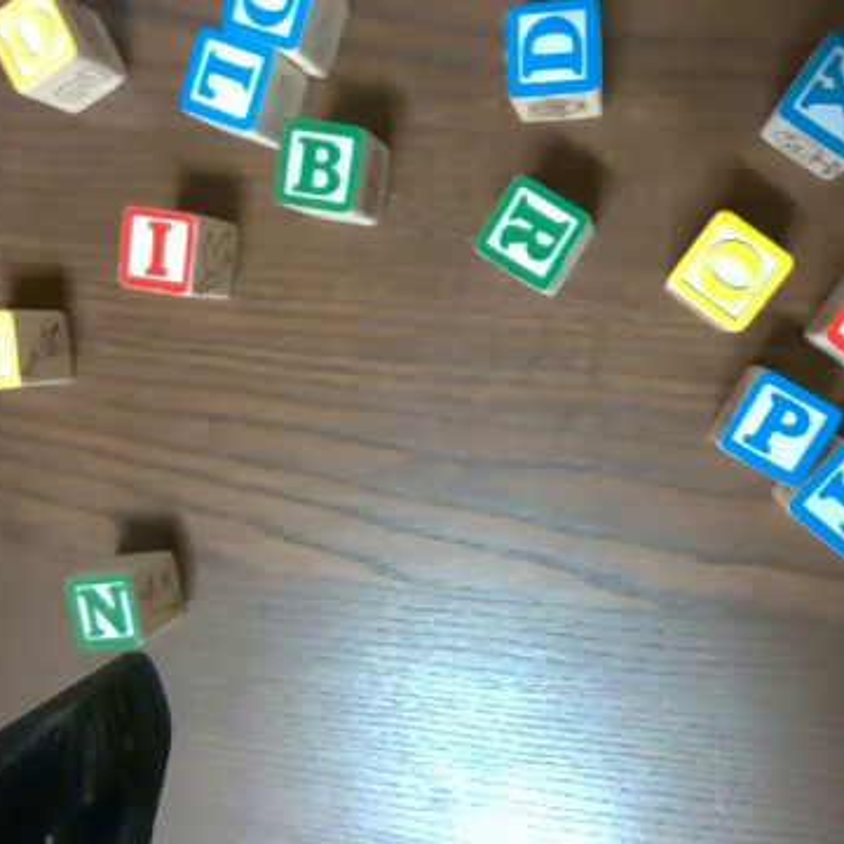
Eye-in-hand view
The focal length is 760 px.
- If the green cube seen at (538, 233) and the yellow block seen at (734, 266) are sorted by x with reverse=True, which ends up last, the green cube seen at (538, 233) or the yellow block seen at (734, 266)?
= the green cube
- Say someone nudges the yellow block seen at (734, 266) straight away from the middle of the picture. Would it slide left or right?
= right
